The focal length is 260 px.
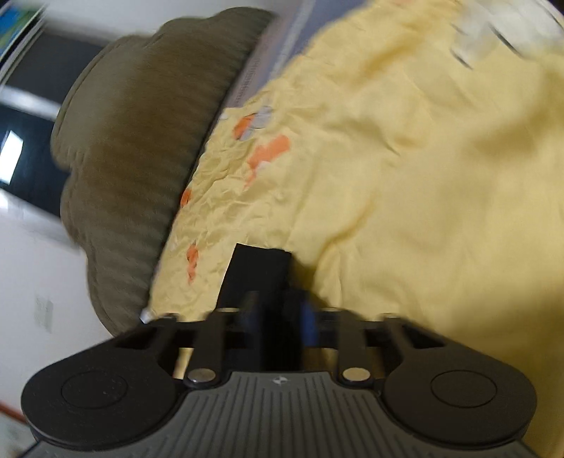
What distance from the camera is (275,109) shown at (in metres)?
0.360

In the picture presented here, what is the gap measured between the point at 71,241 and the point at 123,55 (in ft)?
3.048

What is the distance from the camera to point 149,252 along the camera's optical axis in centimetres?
108.3

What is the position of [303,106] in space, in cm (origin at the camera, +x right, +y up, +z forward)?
(2.5, 15.0, 28.0)

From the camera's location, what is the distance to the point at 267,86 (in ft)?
1.487

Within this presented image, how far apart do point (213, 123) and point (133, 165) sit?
0.434 meters

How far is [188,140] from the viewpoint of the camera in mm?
1135

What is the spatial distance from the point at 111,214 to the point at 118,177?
16.6 cm

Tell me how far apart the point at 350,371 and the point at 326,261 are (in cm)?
11.4

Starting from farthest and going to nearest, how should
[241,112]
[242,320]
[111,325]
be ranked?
1. [111,325]
2. [241,112]
3. [242,320]

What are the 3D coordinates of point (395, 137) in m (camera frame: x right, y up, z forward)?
(0.068, 0.059, 0.140)

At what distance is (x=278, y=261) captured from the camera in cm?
17.7

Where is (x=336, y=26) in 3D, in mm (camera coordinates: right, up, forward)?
(78, 299, 284)

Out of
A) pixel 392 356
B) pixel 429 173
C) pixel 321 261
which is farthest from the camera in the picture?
pixel 321 261

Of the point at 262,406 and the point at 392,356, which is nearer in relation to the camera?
the point at 262,406

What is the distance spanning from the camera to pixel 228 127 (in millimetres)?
587

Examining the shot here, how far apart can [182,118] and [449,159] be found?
1253 millimetres

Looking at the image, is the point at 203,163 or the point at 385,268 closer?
the point at 385,268

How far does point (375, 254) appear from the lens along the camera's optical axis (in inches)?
5.36

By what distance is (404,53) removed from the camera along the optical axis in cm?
15.6

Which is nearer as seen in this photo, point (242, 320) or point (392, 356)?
point (392, 356)

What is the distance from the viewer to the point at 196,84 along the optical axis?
1111 mm

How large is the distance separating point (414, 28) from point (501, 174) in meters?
0.165
